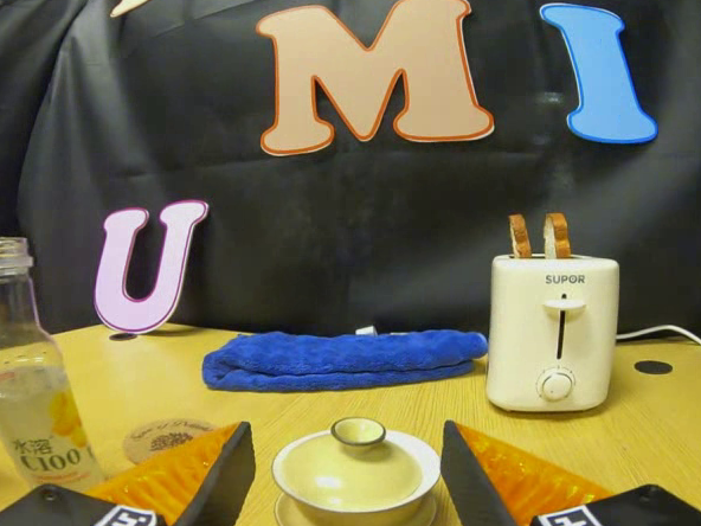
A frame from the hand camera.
Operator: What is the Euclidean distance between the surface at (110, 44) and the surface at (200, 164)?
Robot: about 666 mm
Operator: What is the depth value of the surface at (535, 308)?
Robot: about 330 mm
Operator: What distance is the surface at (508, 34) from the camera at?
Robot: about 525 mm
Operator: is the surface at (641, 373) nearer to camera compared to the surface at (200, 164)
(yes/no)
Robot: yes
Operator: Range to the surface at (110, 44)?
Robot: about 792 mm
